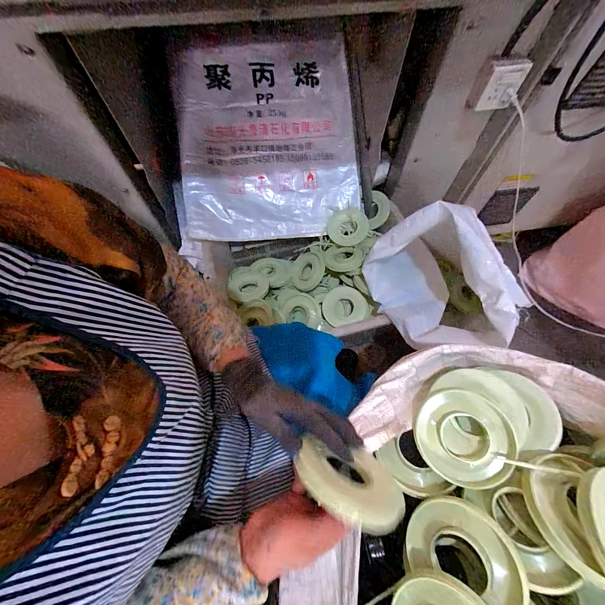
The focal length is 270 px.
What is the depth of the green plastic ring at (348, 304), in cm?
82.8
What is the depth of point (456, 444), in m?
0.39
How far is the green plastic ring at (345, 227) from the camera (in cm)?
87.9
